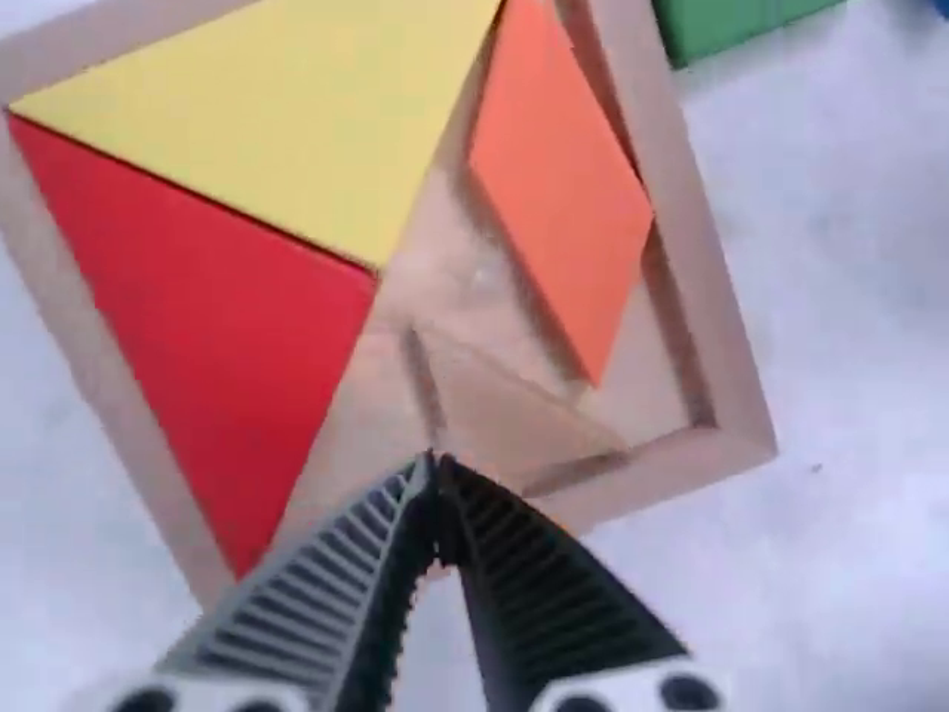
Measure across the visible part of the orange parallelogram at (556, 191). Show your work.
Actual size ≈ 2.5 cm
Endpoints: (498, 219), (630, 157)
Size in the image = sqrt((630 - 498)^2 + (219 - 157)^2) = 146 px
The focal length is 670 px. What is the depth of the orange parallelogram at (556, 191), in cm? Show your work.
Depth = focal length * actual size / size in the image = 670 * 2.5 / 146 = 11.5 cm
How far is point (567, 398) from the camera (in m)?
0.13
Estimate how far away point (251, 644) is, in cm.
8.5
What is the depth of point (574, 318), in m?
0.12
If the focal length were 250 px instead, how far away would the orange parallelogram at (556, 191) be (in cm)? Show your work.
Depth = focal length * actual size / size in the image = 250 * 2.5 / 146 = 4.3 cm
